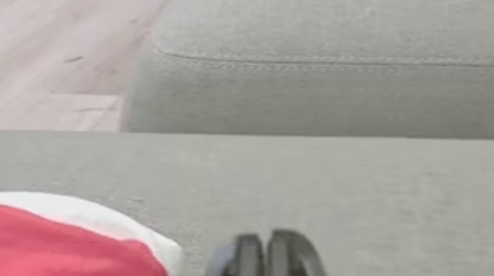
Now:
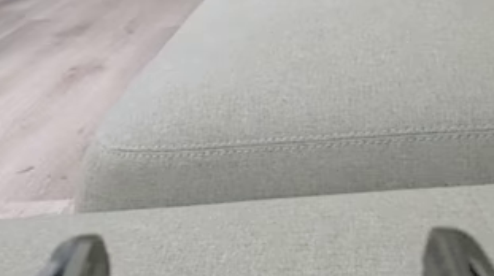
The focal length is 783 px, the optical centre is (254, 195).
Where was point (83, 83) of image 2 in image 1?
out of view
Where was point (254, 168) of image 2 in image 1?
[331, 91]
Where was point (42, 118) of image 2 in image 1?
[93, 4]
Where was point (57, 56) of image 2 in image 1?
out of view
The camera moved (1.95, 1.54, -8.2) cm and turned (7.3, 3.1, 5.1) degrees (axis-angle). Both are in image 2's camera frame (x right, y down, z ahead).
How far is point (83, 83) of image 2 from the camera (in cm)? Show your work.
In image 1: out of view, so can't triangulate
Depth ~ 200.3 cm
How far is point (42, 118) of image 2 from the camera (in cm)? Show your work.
In image 1: (93, 4)
Lens distortion: small
With the camera's turn undone = (93, 4) rotated by (-7.3, -3.1, -5.1) degrees = (40, 122)
Shift in y = 122 - 118 = 4 px, too small to triangulate
Depth ~ 180.2 cm
